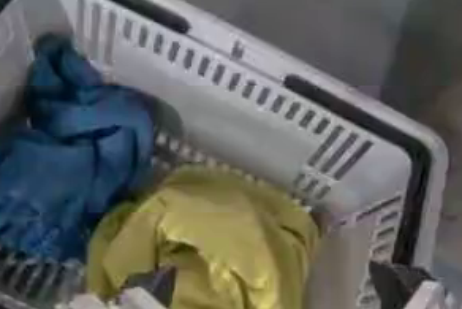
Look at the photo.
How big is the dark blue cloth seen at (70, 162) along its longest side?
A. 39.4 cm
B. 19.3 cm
B
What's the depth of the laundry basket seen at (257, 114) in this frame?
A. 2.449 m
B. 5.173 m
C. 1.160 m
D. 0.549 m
D
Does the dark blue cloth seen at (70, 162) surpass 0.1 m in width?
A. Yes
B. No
A
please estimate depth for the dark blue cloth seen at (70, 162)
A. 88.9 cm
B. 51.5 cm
B
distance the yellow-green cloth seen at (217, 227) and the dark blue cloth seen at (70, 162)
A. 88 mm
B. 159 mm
B
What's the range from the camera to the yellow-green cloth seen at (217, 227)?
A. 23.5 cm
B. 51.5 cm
B
